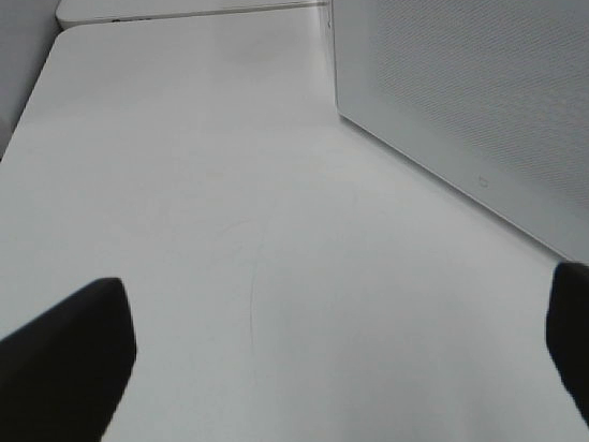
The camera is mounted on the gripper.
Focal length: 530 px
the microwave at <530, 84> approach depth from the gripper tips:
20.5 cm
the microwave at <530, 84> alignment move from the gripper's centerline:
Right: 11.1 cm and up: 2.7 cm
